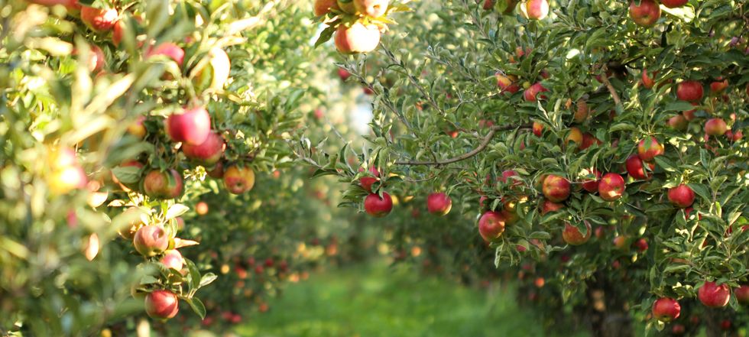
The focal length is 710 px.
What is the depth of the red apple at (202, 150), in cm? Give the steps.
Endpoints: (187, 157), (224, 140)
Physical size ≈ 14.3 cm
Size in pixels = √((224 − 187)² + (157 − 140)²) = 41 px
Depth = focal length × physical size / size in pixels = 710 × 14.3 / 41 = 247.6 cm
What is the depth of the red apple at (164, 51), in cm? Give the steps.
Endpoints: (149, 51), (183, 61)
Physical size ≈ 11.8 cm
Size in pixels = √((183 − 149)² + (61 − 51)²) = 35 px
Depth = focal length × physical size / size in pixels = 710 × 11.8 / 35 = 239.4 cm
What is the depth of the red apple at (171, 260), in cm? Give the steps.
Endpoints: (163, 253), (183, 266)
Physical size ≈ 9.4 cm
Size in pixels = √((183 − 163)² + (266 − 253)²) = 24 px
Depth = focal length × physical size / size in pixels = 710 × 9.4 / 24 = 278.1 cm
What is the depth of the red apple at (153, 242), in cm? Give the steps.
Endpoints: (132, 240), (169, 240)
Physical size ≈ 13.6 cm
Size in pixels = 169 − 132 = 37 px
Depth = focal length × physical size / size in pixels = 710 × 13.6 / 37 = 261.0 cm
